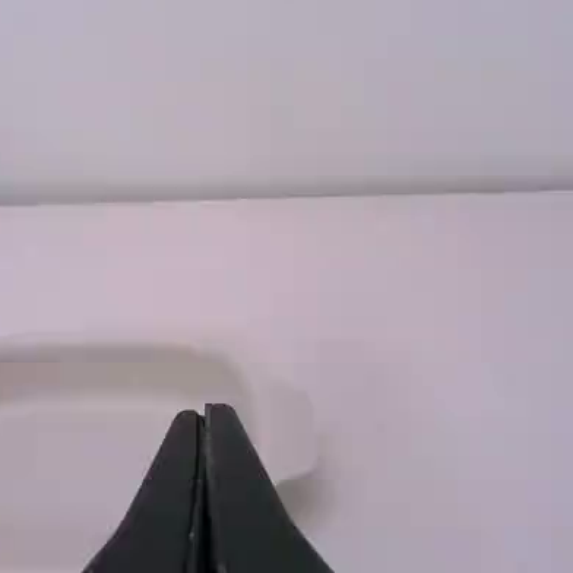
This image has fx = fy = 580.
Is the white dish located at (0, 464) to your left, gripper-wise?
Yes
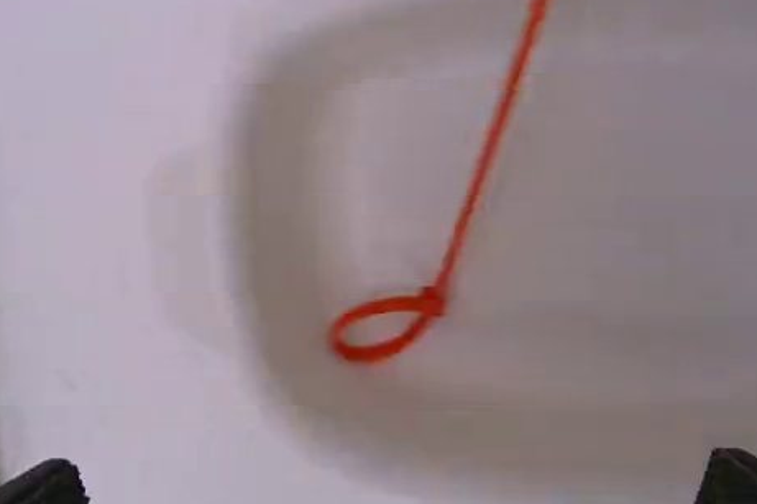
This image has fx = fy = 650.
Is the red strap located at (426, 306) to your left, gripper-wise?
No
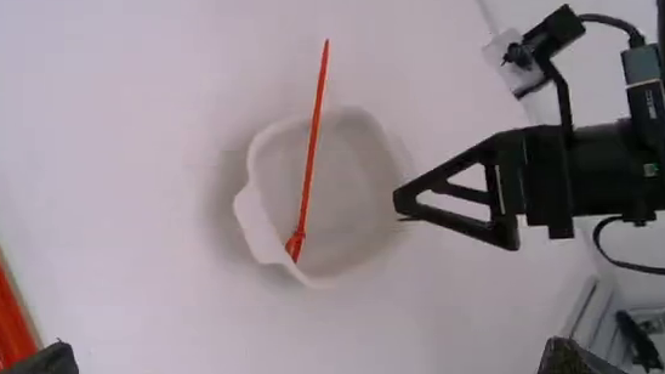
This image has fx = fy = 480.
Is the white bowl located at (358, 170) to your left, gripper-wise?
No
